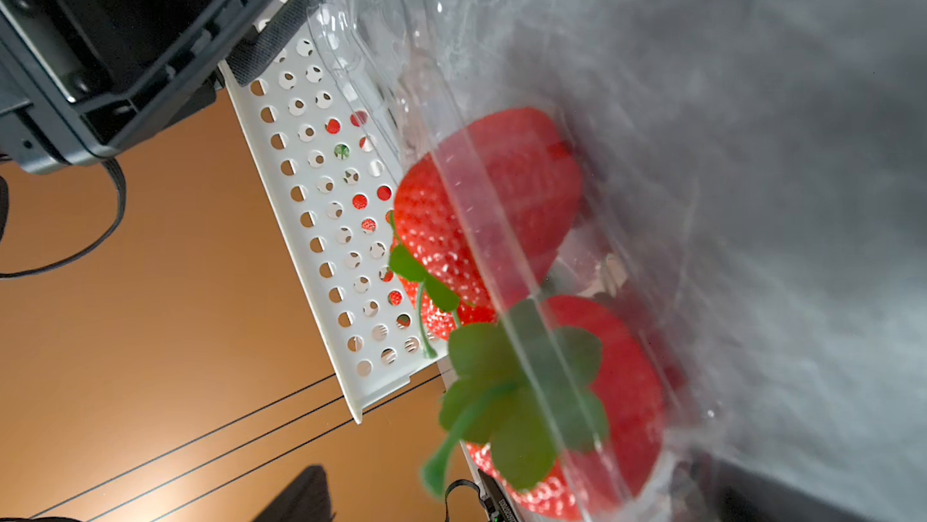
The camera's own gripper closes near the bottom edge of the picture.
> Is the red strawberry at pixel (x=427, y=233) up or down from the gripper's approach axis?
Up.
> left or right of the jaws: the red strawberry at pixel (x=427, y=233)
Left.
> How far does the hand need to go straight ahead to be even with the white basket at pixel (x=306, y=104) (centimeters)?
19.6 centimeters.
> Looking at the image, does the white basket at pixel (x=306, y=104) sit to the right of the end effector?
Nope.
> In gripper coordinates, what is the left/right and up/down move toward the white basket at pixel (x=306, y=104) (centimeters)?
Left by 11.7 centimeters / up by 4.2 centimeters.
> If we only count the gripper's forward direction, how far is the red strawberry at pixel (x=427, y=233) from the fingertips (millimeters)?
26 millimeters.
